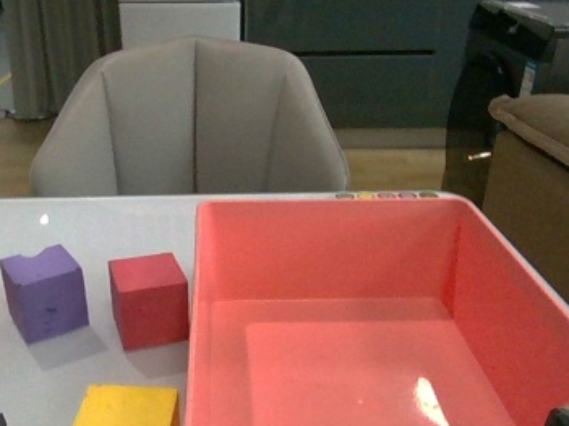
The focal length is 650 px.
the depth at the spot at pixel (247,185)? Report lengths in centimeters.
106.0

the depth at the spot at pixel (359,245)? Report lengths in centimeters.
61.5

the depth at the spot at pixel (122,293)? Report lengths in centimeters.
52.0

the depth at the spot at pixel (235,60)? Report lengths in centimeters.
107.3

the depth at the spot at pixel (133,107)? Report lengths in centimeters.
104.9

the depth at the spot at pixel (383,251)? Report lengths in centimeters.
61.9

